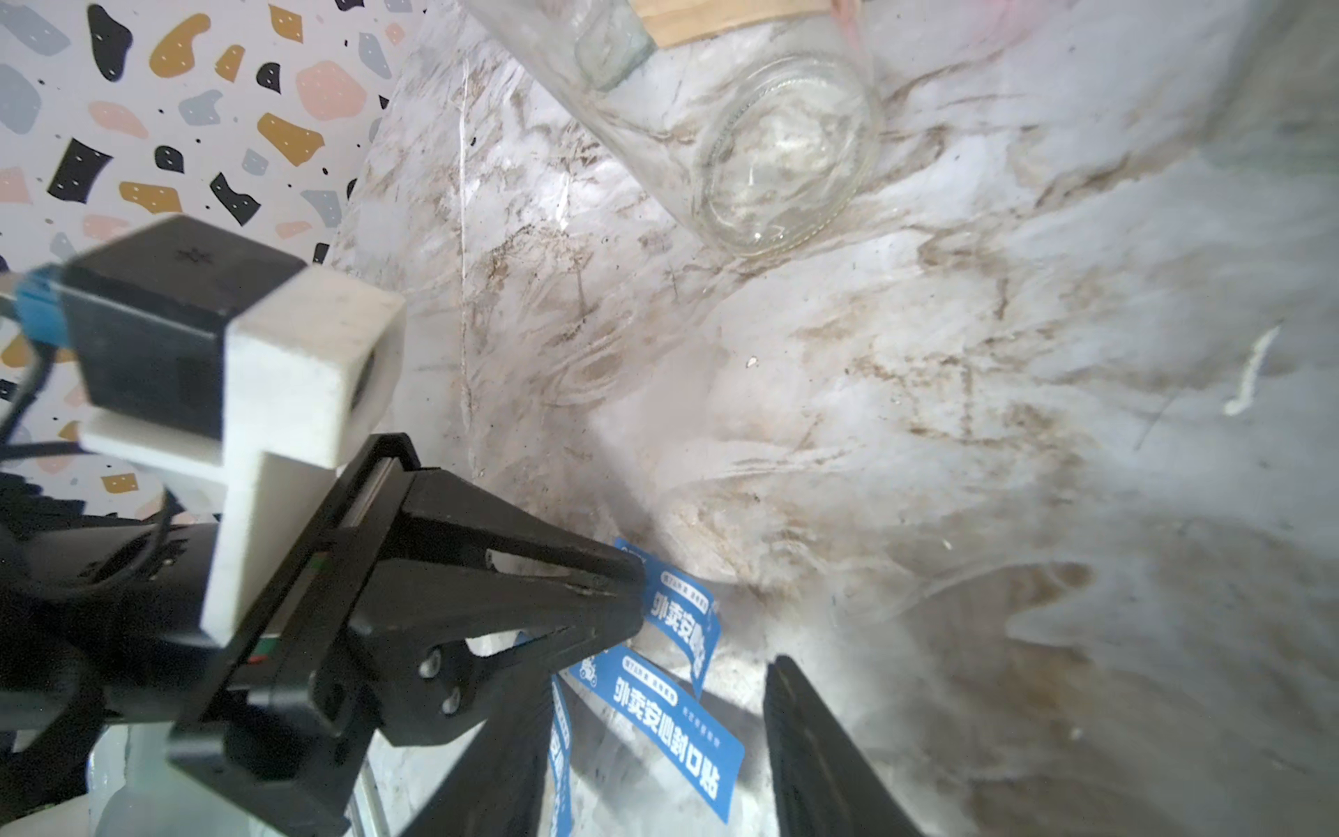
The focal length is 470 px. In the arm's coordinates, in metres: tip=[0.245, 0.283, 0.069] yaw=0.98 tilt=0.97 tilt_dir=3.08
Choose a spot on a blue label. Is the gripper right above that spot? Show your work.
Blue label: pixel (630, 684)
Going straight down, the gripper lands at: (773, 655)
Offset right in the picture ≈ -0.053 m
Offset up in the picture ≈ -0.013 m
Picture right, in the arm's axes = (cos(yaw), sin(yaw)) = (cos(0.98), sin(0.98)) = (0.557, 0.830)
Picture up, in the arm's axes = (-sin(yaw), cos(yaw)) = (-0.830, 0.557)
Move = offset right * picture right + offset up * picture up = -0.053 * (0.557, 0.830) + (-0.013) * (-0.830, 0.557) = (-0.019, -0.051) m
Target = tip + move = (0.245, 0.283) + (-0.019, -0.051) = (0.226, 0.232) m
Distance to move = sqrt((-0.019)^2 + (-0.051)^2) = 0.054 m
Lined up (within 0.02 m)? 0.054 >= 0.02, so no
